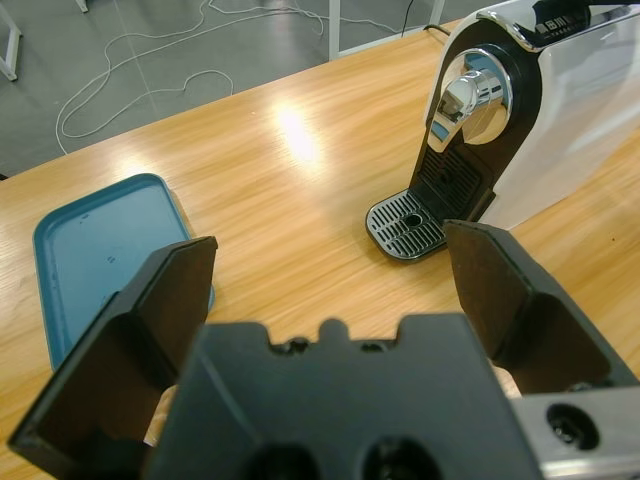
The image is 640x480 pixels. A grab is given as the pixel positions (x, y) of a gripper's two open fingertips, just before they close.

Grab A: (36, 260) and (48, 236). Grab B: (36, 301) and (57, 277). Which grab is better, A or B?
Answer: B

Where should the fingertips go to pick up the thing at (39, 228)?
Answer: [[77, 193], [98, 215]]

